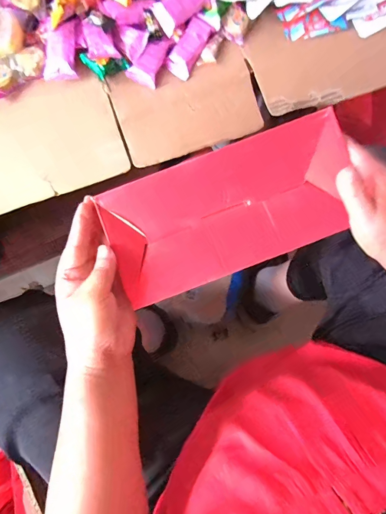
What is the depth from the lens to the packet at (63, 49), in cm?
47.8
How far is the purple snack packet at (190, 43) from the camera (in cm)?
50.7
